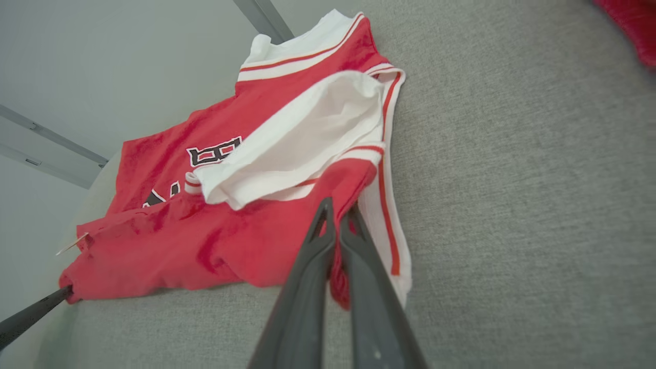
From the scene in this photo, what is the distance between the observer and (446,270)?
0.116 meters

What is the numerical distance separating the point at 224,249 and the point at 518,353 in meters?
0.158

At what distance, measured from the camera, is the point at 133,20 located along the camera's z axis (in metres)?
0.615

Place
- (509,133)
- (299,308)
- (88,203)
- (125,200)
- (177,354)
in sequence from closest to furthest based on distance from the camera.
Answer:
(299,308)
(509,133)
(177,354)
(125,200)
(88,203)

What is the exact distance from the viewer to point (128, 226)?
24.3cm

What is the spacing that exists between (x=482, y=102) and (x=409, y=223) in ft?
0.267

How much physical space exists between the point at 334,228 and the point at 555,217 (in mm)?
96

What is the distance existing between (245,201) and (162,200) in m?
0.152

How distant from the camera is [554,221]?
4.05 inches

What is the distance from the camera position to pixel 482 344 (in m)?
0.100

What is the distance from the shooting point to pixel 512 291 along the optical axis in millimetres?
101

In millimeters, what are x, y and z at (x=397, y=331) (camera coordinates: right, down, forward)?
(15, 33, 55)

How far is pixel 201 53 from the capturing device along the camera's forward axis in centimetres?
68.5

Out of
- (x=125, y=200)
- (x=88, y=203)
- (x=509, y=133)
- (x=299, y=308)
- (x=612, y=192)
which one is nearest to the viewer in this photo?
(x=299, y=308)

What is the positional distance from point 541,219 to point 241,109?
0.821ft

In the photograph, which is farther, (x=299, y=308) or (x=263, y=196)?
(x=263, y=196)

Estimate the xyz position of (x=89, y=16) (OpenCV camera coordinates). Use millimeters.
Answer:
(-607, -423, 605)

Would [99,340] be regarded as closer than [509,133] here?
No

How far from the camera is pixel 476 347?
10.0 cm

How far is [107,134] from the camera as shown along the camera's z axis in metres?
0.986

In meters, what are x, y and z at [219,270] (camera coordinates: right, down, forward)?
(-0.072, 0.059, 0.168)

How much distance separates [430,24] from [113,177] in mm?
546

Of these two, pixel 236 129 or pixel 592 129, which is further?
pixel 236 129
